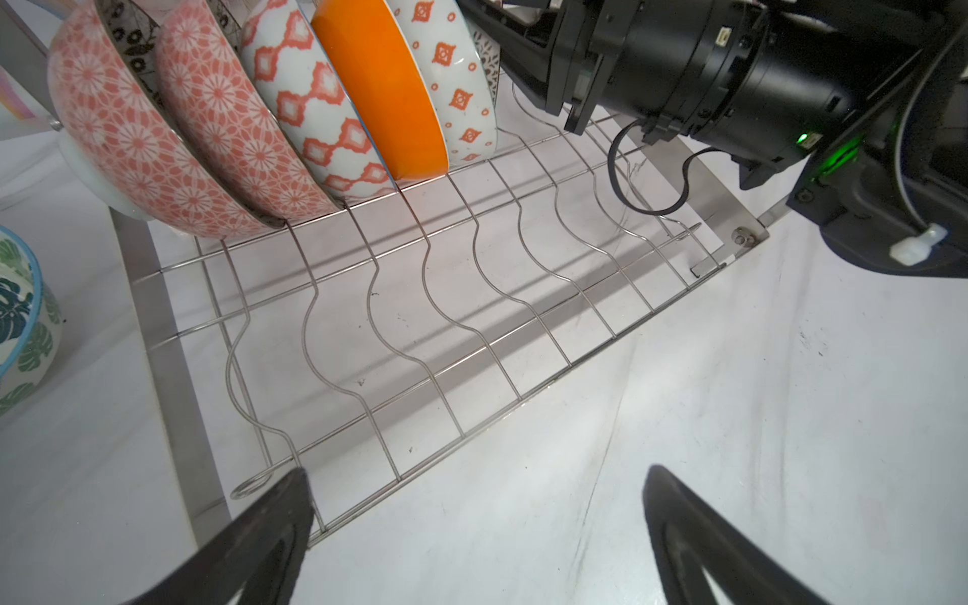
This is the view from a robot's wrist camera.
Must the jaws be moved left so they line up with the bowl @ (213, 102)? True or false? Answer: true
What is the distance between the camera and the bowl @ (213, 102) in cm? Roughly is fine. Answer: about 14 centimetres
